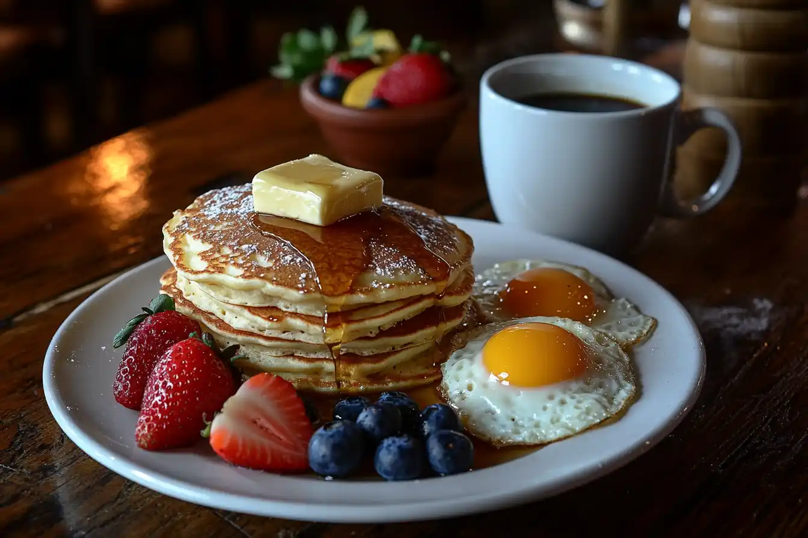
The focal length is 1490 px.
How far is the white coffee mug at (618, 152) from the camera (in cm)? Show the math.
Opposite edges: (481, 153), (741, 153)
Physical span ≈ 12.4 cm
Span in the image = 741 - 481 = 260 px
Depth = focal length * physical span / span in the image = 1490 * 12.4 / 260 = 71.1 cm
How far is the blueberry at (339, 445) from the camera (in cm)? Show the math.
Opposite edges: (336, 420), (336, 477)
Physical span ≈ 2.0 cm
Span in the image = 477 - 420 = 57 px
Depth = focal length * physical span / span in the image = 1490 * 2.0 / 57 = 52.3 cm
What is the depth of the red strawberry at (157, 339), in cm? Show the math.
Opposite edges: (181, 313), (115, 400)
Physical span ≈ 4.3 cm
Span in the image = sqrt((181 - 115)^2 + (400 - 313)^2) = 109 px
Depth = focal length * physical span / span in the image = 1490 * 4.3 / 109 = 58.8 cm
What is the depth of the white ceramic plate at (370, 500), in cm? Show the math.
Opposite edges: (53, 418), (699, 331)
Physical span ≈ 23.4 cm
Span in the image = sqrt((699 - 53)^2 + (418 - 331)^2) = 652 px
Depth = focal length * physical span / span in the image = 1490 * 23.4 / 652 = 53.5 cm
